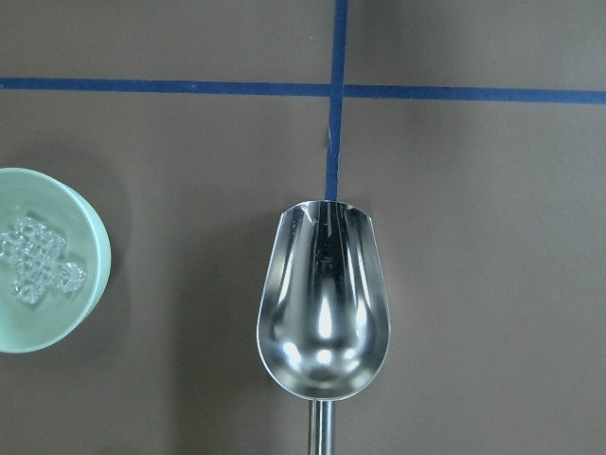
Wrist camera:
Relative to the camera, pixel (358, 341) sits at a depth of 13.0 in.
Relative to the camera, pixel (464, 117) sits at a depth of 13.7 in.
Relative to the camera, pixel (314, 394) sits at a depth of 12.8 in.
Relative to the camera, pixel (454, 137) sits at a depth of 13.8 in.
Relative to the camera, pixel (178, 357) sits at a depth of 14.6 in.
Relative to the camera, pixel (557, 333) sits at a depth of 13.7 in.
